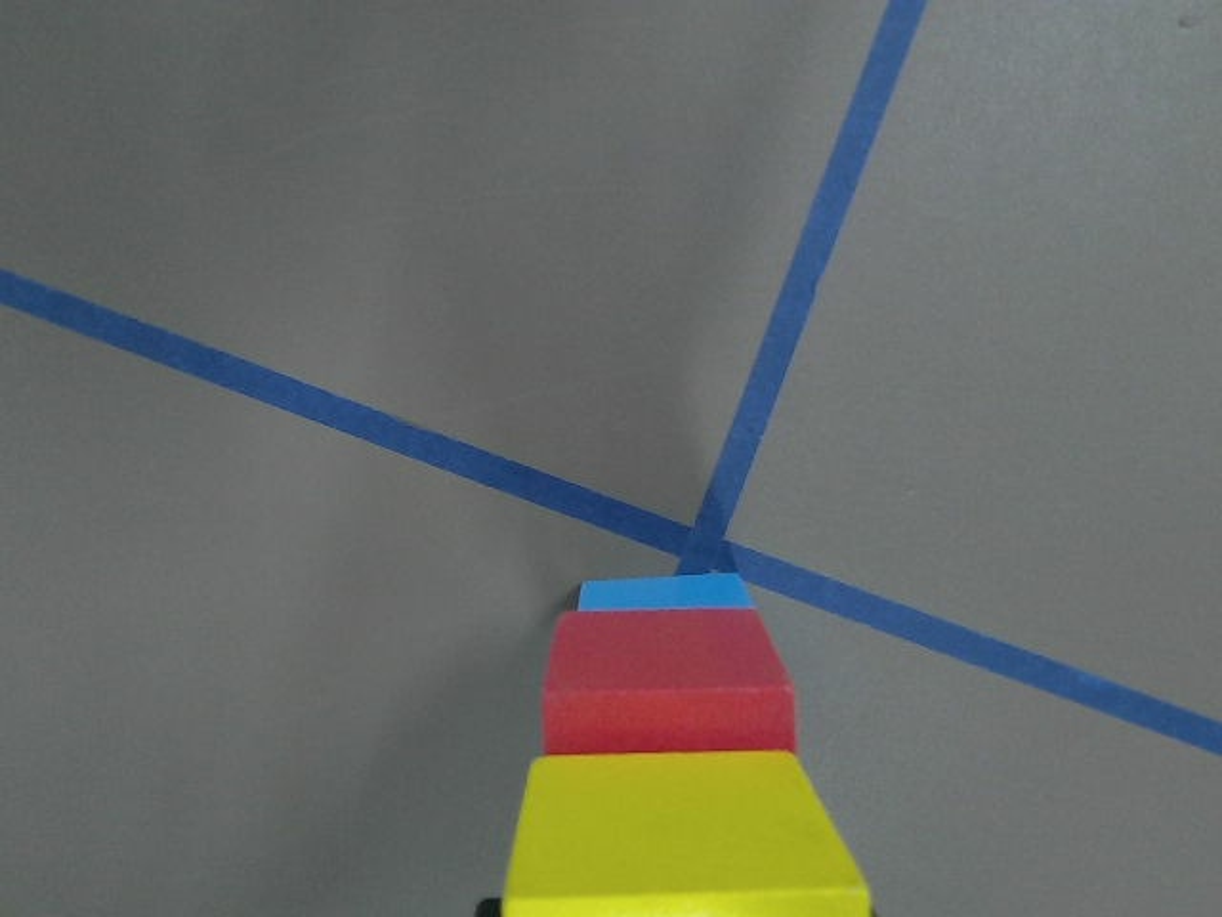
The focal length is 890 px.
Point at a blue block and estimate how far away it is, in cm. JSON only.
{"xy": [659, 595], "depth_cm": 24.8}
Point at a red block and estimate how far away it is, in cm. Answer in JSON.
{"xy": [667, 684], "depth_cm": 17.4}
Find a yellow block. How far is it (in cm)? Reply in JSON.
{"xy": [667, 830], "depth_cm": 14.2}
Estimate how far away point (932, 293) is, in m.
0.255
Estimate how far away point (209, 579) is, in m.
0.273
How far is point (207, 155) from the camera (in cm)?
25.4
